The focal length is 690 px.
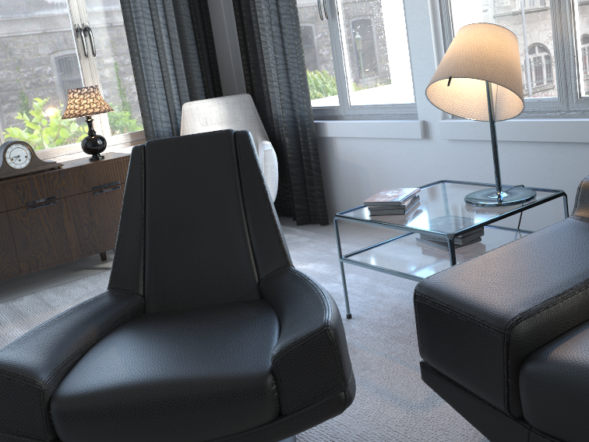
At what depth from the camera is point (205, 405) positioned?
150cm

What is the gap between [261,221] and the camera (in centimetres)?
201

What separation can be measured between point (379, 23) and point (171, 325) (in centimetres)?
221

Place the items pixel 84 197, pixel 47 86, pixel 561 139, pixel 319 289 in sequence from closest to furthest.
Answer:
pixel 319 289, pixel 561 139, pixel 84 197, pixel 47 86

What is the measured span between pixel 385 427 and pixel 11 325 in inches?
79.0

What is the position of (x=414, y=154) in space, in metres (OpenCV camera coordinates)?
(0.60, -0.33, 3.43)

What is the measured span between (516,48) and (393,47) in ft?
4.22

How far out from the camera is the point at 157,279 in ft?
6.66

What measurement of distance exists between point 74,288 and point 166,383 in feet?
7.39

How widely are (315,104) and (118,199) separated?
1.28 m

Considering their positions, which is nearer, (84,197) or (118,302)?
(118,302)

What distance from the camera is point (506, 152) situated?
9.71ft

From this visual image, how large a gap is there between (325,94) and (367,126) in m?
0.50

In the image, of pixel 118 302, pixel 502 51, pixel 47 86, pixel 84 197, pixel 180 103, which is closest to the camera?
pixel 118 302

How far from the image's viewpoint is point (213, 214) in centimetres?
204

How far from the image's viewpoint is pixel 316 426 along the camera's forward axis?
194 centimetres

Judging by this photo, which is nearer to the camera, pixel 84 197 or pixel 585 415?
pixel 585 415

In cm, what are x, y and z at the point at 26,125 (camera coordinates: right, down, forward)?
(-153, -54, 391)

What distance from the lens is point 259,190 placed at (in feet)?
6.67

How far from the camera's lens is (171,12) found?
415cm

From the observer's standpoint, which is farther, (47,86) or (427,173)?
(47,86)

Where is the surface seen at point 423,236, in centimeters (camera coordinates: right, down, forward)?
(49, 6, 261)

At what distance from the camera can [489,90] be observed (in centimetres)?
231
